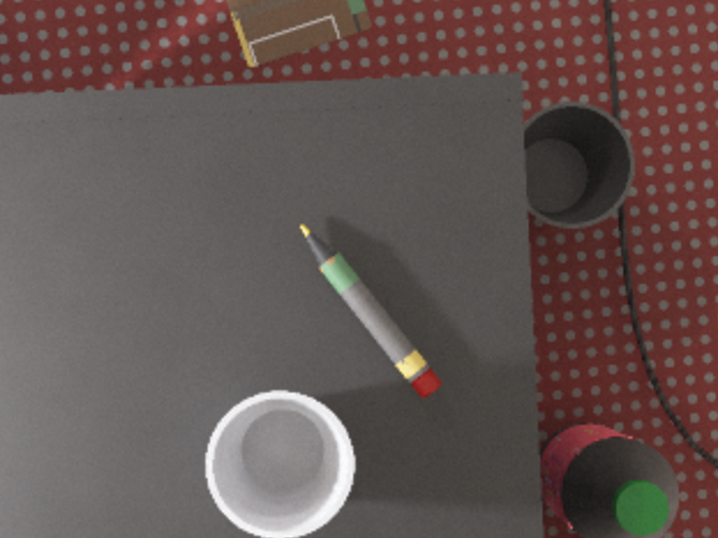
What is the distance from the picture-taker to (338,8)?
1106 millimetres

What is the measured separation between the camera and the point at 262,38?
1104mm

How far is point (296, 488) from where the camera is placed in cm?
82.8

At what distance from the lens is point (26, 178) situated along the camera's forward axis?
0.830m

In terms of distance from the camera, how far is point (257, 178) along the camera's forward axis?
834 mm

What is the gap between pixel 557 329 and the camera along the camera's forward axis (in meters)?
1.107

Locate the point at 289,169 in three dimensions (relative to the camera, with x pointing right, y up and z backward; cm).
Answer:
(-3.5, 4.9, -83.4)

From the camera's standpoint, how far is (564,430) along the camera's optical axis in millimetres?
1091

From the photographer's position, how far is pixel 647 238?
3.642 ft

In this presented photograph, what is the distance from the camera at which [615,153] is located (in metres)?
1.044
